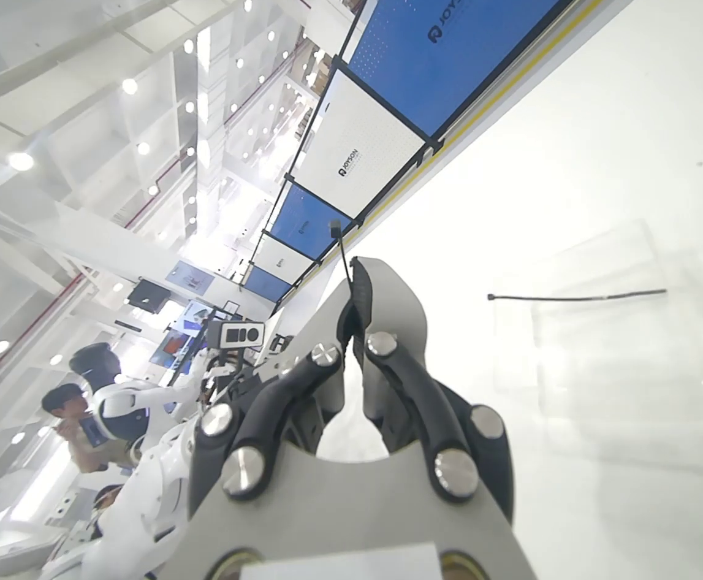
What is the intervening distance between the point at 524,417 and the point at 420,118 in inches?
104.45

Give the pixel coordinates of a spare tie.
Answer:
(575, 299)

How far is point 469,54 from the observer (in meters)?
1.841

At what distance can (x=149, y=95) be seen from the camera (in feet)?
18.222

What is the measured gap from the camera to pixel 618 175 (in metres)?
0.214

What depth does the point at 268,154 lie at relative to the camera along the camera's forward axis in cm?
685.2

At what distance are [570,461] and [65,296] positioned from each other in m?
8.503

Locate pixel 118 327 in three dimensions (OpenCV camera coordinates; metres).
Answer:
(-5.107, 0.799, 6.246)

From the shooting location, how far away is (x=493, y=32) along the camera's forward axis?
67.56 inches

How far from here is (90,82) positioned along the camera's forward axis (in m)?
4.387

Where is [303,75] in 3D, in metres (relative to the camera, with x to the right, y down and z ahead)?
(-1.124, -5.246, 6.562)

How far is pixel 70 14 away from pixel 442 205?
6.940 metres

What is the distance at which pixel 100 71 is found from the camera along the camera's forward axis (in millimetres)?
4424

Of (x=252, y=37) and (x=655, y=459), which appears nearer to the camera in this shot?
(x=655, y=459)

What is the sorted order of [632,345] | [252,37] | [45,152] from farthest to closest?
[252,37], [45,152], [632,345]

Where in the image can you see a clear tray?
[605,352]

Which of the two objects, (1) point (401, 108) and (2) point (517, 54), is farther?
(1) point (401, 108)

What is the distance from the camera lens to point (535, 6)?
61.53 inches

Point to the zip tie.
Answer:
[342,250]

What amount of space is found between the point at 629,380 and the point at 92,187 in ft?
26.190
